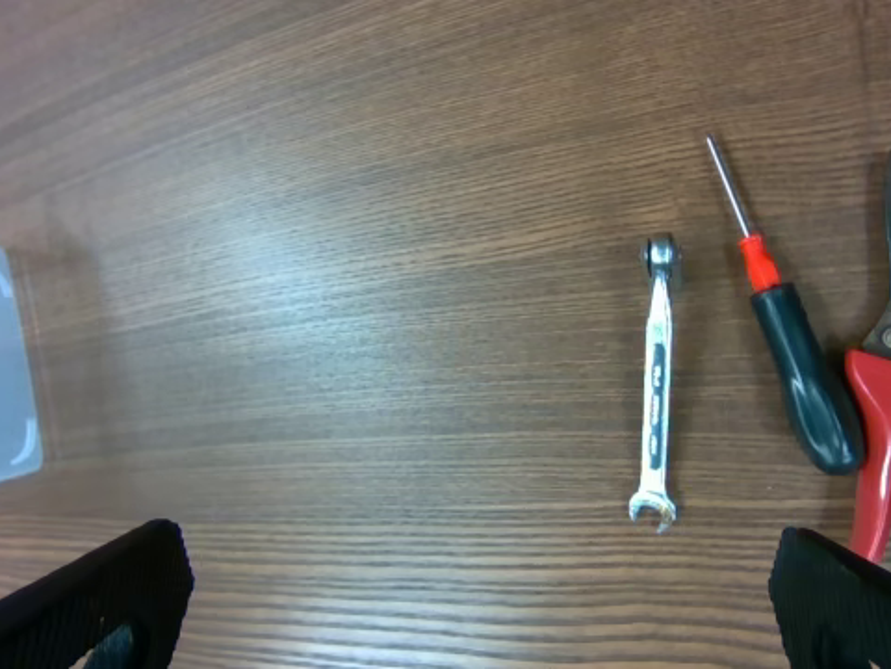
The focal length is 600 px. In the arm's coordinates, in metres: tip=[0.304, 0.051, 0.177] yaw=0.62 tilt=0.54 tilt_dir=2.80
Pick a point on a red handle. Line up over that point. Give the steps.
Red handle: pixel (878, 378)
Where the gripper would land: (616, 413)
Error right in the image ≈ 0.100 m
Error up in the image ≈ 0.020 m
Image right, in the arm's axes = (cos(yaw), sin(yaw)) = (cos(0.62), sin(0.62)) = (0.814, 0.581)
Image up, in the arm's axes = (-sin(yaw), cos(yaw)) = (-0.581, 0.814)
Move = error right · image right + error up · image up = 0.100 · (0.814, 0.581) + 0.020 · (-0.581, 0.814) = (0.070, 0.074) m
Goal = tip + move = (0.304, 0.051) + (0.070, 0.074) = (0.374, 0.125) m
Distance to move = √(0.070² + 0.074²) = 0.102 m
Already lined up (within 0.02 m)? 0.102 ≥ 0.02, so no
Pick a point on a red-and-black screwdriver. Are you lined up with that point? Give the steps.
Red-and-black screwdriver: pixel (825, 420)
Where the gripper would land: (616, 413)
Error right in the image ≈ 0.081 m
Error up in the image ≈ 0.004 m
Image right, in the arm's axes = (cos(yaw), sin(yaw)) = (cos(0.62), sin(0.62)) = (0.814, 0.581)
Image up, in the arm's axes = (-sin(yaw), cos(yaw)) = (-0.581, 0.814)
Move = error right · image right + error up · image up = 0.081 · (0.814, 0.581) + 0.004 · (-0.581, 0.814) = (0.064, 0.050) m
Goal = tip + move = (0.304, 0.051) + (0.064, 0.050) = (0.368, 0.101) m
Distance to move = √(0.064² + 0.050²) = 0.081 m
Lined up (within 0.02 m)? 0.081 ≥ 0.02, so no
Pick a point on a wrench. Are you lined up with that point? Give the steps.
Wrench: pixel (659, 253)
Where the gripper would land: (616, 413)
Error right in the image ≈ 0.020 m
Error up in the image ≈ 0.068 m
Image right, in the arm's axes = (cos(yaw), sin(yaw)) = (cos(0.62), sin(0.62)) = (0.814, 0.581)
Image up, in the arm's axes = (-sin(yaw), cos(yaw)) = (-0.581, 0.814)
Move = error right · image right + error up · image up = 0.020 · (0.814, 0.581) + 0.068 · (-0.581, 0.814) = (-0.023, 0.067) m
Goal = tip + move = (0.304, 0.051) + (-0.023, 0.067) = (0.281, 0.118) m
Distance to move = √((-0.023)² + 0.067²) = 0.071 m
Lined up (within 0.02 m)? 0.071 ≥ 0.02, so no
